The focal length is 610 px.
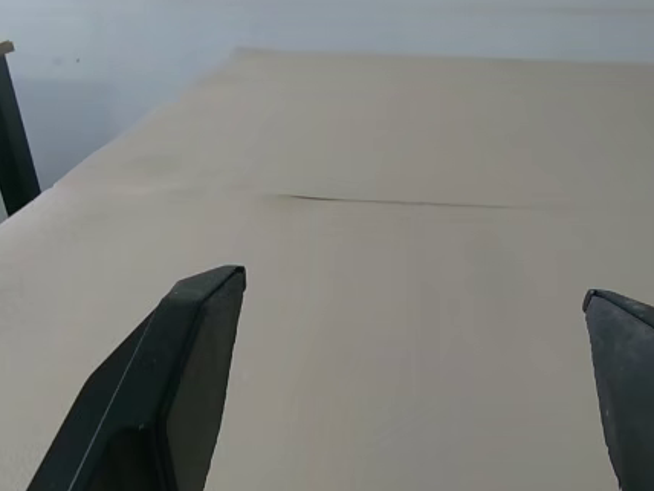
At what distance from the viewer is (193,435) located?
0.091 m

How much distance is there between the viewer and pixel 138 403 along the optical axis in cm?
8.0

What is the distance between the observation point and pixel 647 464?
8.7 cm

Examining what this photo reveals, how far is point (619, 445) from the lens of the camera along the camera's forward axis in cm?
9.7

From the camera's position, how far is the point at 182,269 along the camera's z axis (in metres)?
0.362

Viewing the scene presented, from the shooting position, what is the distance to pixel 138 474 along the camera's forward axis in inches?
3.09

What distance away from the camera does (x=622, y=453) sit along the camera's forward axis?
0.313 feet

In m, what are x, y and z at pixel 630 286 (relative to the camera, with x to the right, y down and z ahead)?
(0.163, 0.022, 0.308)

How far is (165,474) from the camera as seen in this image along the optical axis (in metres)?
0.081

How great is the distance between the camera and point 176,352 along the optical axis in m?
0.089
